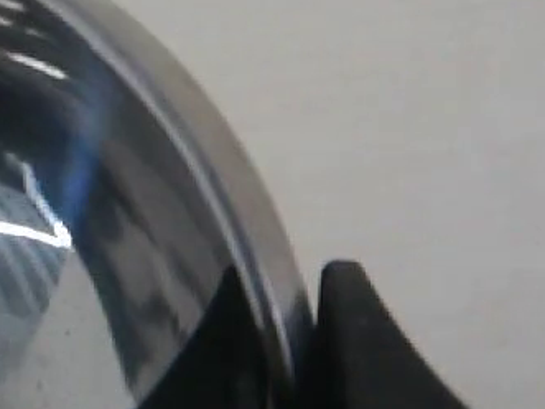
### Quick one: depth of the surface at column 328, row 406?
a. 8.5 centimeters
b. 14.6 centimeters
a

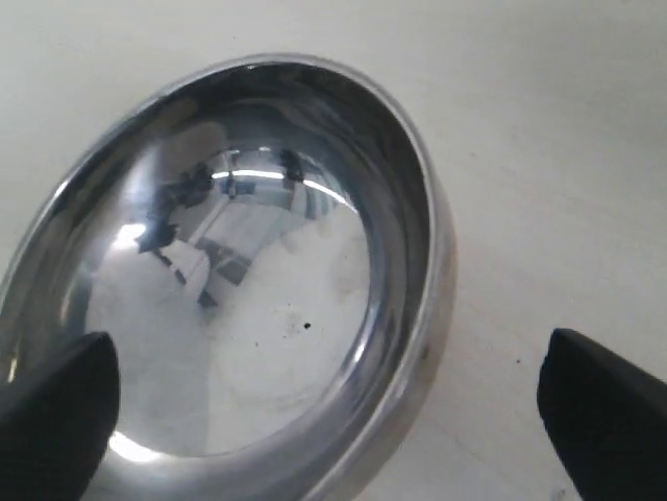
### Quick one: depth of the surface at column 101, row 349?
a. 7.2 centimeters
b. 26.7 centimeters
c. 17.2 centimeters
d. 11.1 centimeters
d

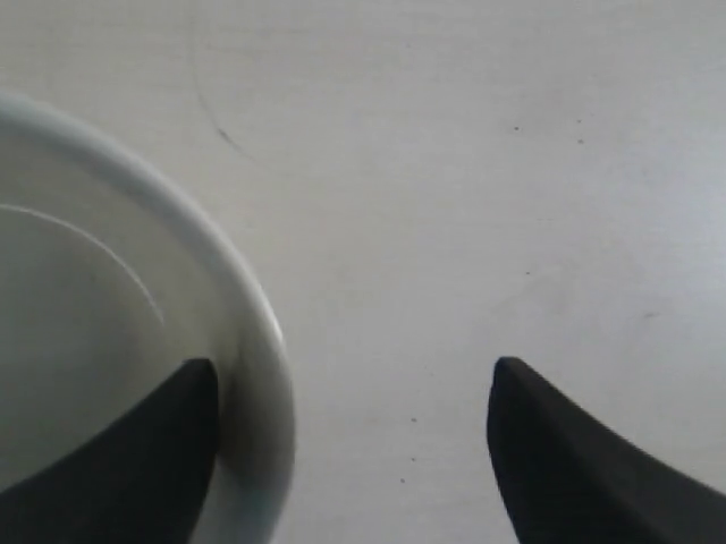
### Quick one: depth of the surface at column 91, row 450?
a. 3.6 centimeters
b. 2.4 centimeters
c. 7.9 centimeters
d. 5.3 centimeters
c

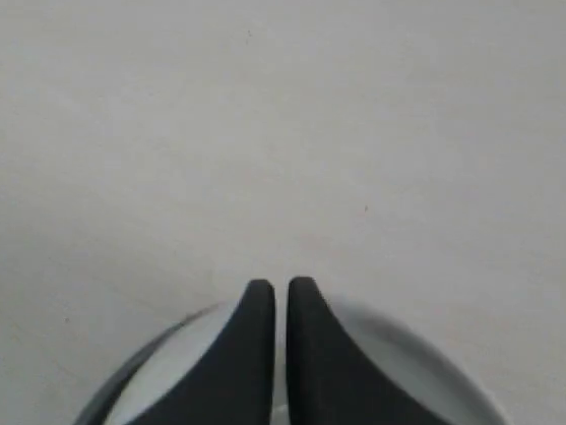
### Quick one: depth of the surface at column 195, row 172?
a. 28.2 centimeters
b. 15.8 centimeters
a

